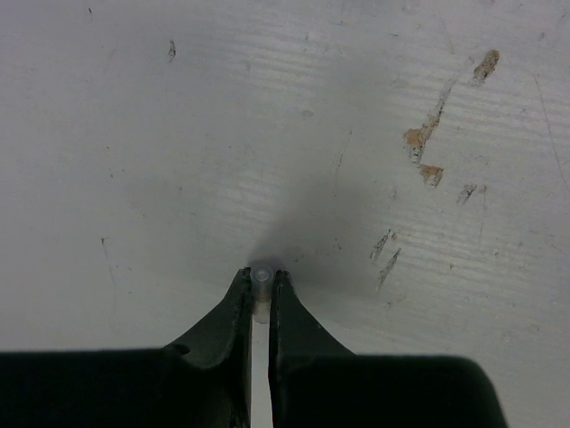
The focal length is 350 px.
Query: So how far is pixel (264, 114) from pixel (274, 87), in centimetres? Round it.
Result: 1 cm
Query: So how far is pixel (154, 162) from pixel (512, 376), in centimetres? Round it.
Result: 17 cm
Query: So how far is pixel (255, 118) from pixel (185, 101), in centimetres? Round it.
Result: 3 cm
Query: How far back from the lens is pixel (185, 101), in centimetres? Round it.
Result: 13 cm
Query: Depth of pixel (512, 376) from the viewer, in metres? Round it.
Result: 0.15 m
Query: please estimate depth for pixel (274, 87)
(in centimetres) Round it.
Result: 12 cm
